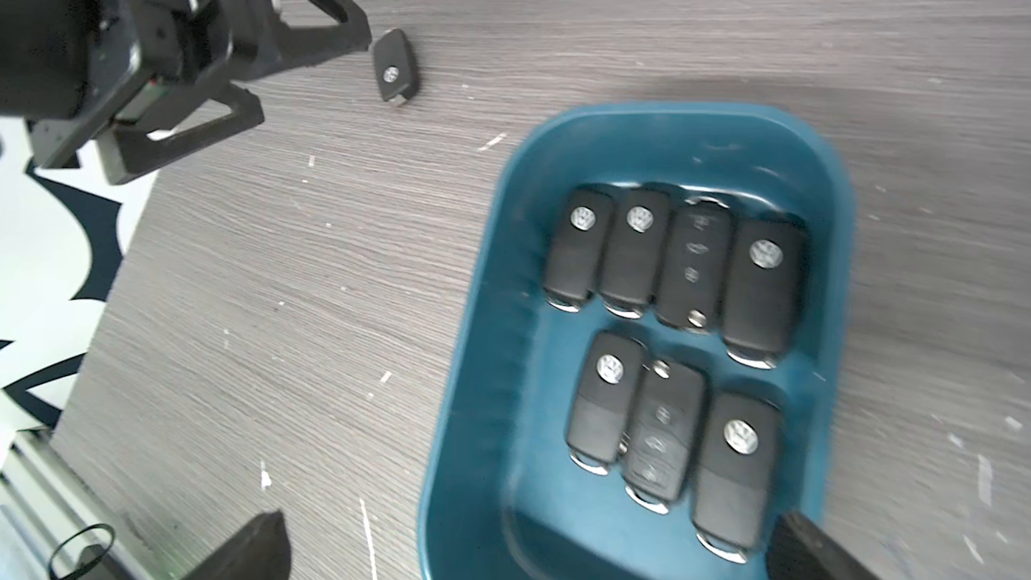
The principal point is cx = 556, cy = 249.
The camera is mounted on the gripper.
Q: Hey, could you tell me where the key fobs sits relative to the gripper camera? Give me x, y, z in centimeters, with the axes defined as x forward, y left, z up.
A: (24.1, -10.5, -1.0)
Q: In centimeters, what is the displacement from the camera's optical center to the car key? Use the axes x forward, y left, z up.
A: (41.7, 12.4, 14.4)
